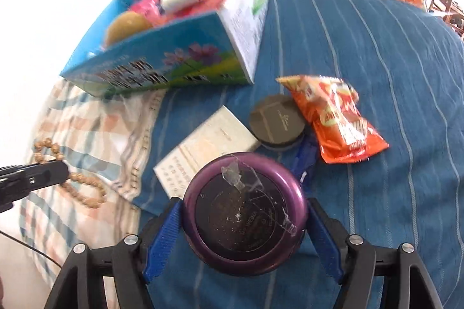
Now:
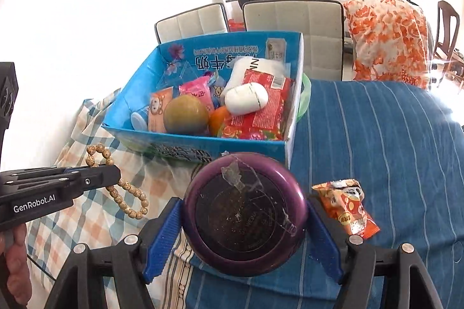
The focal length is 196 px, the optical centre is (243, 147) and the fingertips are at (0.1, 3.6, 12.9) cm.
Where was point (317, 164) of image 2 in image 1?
[289, 63]
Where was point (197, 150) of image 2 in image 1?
[136, 62]
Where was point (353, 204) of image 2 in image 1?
[342, 99]
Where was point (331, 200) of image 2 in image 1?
[305, 93]
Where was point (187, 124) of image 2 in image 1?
[123, 37]
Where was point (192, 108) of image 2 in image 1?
[130, 21]
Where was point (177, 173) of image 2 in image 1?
[129, 103]
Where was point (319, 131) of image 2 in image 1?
[291, 34]
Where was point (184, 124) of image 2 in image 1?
[121, 38]
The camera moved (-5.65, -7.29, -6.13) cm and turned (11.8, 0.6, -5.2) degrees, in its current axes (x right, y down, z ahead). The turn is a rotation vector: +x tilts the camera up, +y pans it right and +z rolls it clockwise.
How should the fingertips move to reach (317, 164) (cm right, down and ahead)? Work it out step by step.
Match in image 1: (289, 63)
Lens distortion: too large to triangulate
Estimated depth ≈ 28.9 cm
Right of the camera ≈ 11.4 cm
Down from the camera ≈ 2.6 cm
Offset = (right, down, depth) - fingertips = (11.4, 2.6, 28.9) - (0.1, 3.6, 12.9) = (11.3, -1.0, 16.0) cm
Between the fingers? no
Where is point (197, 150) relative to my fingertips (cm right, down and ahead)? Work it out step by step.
Match in image 1: (136, 62)
Lens distortion: too large to triangulate
Estimated depth ≈ 26.4 cm
Right of the camera = (x - centre x) × depth / focal length = (197 - 243) × 26.4 / 196 = -6.2 cm
Down from the camera = (y - centre y) × depth / focal length = (150 - 147) × 26.4 / 196 = 0.4 cm
Offset = (right, down, depth) - fingertips = (-6.2, 0.4, 26.4) - (0.1, 3.6, 12.9) = (-6.3, -3.2, 13.5) cm
Between the fingers? no
